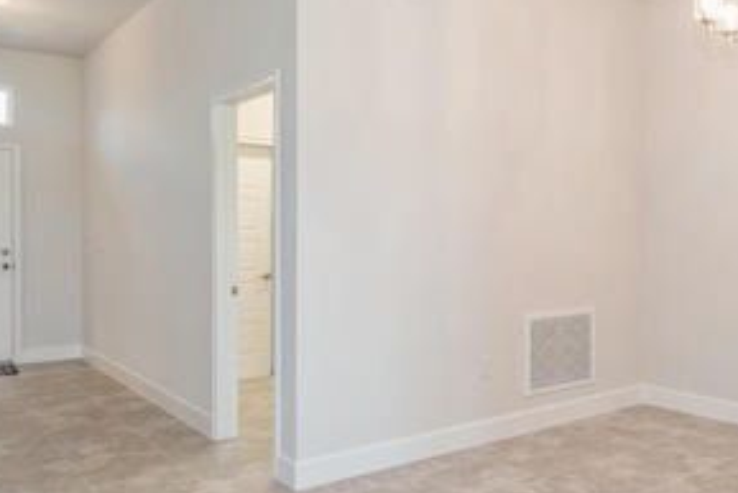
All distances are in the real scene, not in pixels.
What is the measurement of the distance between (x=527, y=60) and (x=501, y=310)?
1.62 metres

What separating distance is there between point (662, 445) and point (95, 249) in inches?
213

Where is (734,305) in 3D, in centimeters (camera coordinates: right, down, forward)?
(247, 40, 467)

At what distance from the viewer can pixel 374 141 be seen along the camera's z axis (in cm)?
399

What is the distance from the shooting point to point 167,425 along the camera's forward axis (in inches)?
202

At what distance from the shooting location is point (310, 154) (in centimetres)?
380

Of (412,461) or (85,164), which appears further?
(85,164)

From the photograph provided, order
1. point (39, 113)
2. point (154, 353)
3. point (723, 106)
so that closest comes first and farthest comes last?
point (723, 106)
point (154, 353)
point (39, 113)

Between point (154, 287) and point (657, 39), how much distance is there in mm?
4148

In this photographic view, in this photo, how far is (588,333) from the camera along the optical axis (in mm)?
4973

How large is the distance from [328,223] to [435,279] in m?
0.78

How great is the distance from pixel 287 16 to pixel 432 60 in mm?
856

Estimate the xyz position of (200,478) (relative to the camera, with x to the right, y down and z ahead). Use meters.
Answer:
(-0.85, 1.22, 4.04)

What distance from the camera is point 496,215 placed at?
4.52 metres

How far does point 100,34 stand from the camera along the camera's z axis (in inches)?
274

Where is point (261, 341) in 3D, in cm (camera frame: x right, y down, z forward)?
(-89, 82, 662)

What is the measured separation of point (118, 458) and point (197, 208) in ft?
5.19

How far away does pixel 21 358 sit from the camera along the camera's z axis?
25.2 feet

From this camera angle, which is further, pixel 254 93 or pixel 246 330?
pixel 246 330

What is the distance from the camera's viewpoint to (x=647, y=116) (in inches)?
206

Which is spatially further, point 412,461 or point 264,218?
point 264,218

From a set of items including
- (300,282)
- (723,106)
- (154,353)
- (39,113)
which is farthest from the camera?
(39,113)

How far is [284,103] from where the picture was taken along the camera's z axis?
3.90 meters
